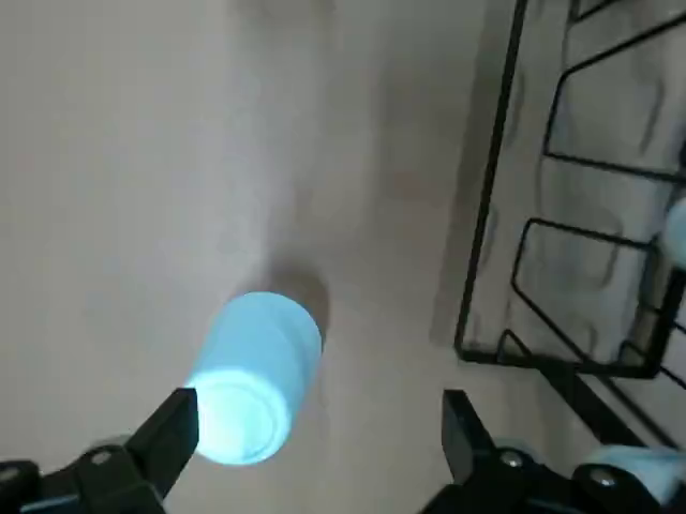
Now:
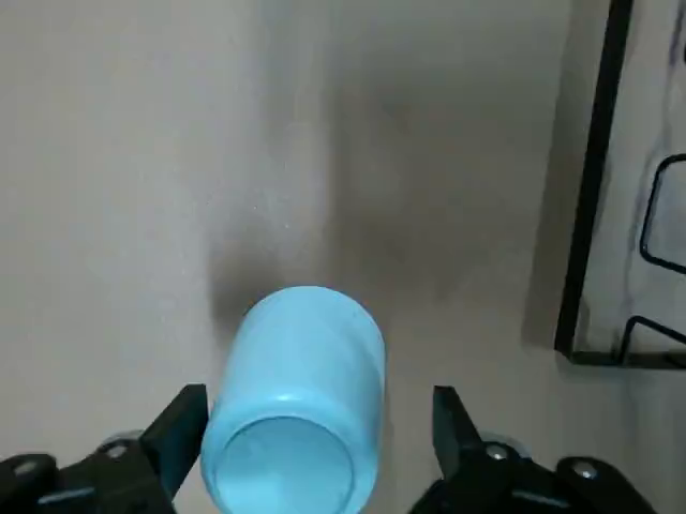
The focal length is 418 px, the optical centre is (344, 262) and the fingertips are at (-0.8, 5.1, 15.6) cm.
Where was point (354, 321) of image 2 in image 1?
[295, 320]
